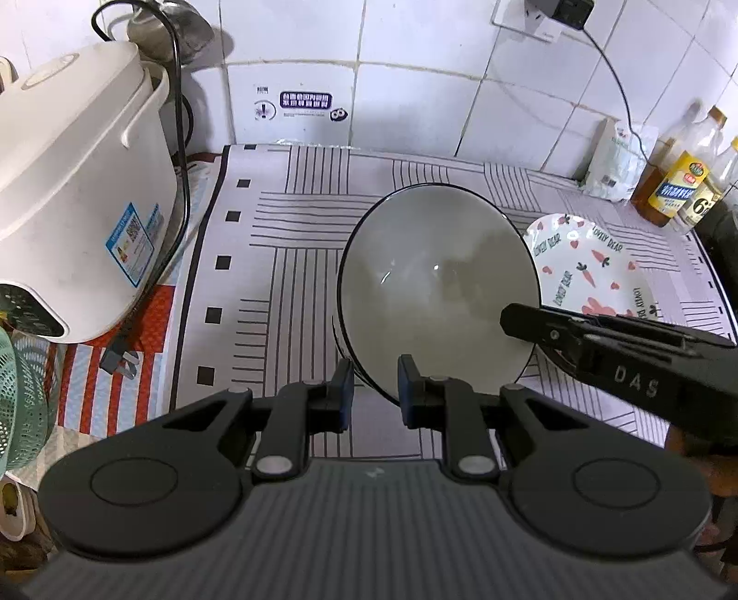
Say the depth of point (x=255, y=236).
Approx. 13.2 inches

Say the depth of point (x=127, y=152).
Approx. 7.9 inches

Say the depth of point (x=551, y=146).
Approx. 17.0 inches

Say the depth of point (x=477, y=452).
Approx. 2.5 inches

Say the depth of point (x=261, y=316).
Approx. 11.6 inches

